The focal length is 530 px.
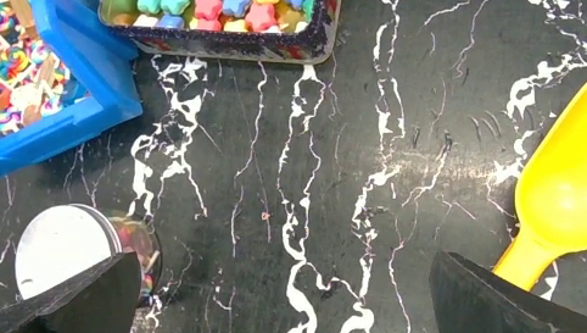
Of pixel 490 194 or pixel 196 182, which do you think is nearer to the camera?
pixel 490 194

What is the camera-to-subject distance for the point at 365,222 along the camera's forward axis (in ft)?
1.210

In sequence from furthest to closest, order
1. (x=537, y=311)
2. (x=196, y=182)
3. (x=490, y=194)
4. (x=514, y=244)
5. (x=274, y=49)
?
(x=196, y=182)
(x=274, y=49)
(x=490, y=194)
(x=514, y=244)
(x=537, y=311)

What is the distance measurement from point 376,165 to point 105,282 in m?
0.272

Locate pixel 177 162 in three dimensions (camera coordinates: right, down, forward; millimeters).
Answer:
(-93, -3, 422)

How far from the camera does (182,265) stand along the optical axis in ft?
1.335

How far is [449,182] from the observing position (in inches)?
14.02

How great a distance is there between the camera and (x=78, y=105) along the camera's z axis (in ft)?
1.285

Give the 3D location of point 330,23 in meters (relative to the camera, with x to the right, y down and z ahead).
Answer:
(0.026, -0.101, 0.381)

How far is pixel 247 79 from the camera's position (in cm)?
41.5

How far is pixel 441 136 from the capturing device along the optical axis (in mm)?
363

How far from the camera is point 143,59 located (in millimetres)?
447

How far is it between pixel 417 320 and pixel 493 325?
0.856 feet

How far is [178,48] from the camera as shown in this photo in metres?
0.414

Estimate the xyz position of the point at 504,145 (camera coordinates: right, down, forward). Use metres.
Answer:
(0.139, -0.013, 0.349)

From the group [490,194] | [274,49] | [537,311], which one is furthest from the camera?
[274,49]

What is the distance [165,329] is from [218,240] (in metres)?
0.082

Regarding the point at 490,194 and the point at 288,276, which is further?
the point at 288,276

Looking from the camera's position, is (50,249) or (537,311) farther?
(50,249)

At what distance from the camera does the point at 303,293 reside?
375 millimetres

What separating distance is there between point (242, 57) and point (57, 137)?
0.509 feet

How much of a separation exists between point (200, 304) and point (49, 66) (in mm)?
234

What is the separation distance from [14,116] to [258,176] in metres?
0.214
